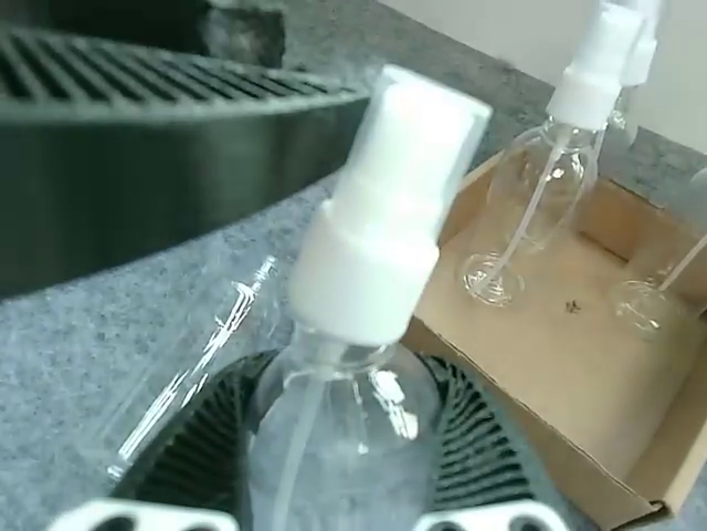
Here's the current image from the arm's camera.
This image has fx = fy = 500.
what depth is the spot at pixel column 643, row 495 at Around 186 millimeters.
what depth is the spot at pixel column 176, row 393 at Around 220 millimeters.
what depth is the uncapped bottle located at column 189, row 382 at Around 224 millimeters.
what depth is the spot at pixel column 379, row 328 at Around 87 millimeters.
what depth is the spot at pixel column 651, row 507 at Around 173 millimeters.
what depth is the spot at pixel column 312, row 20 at Around 450 millimeters.
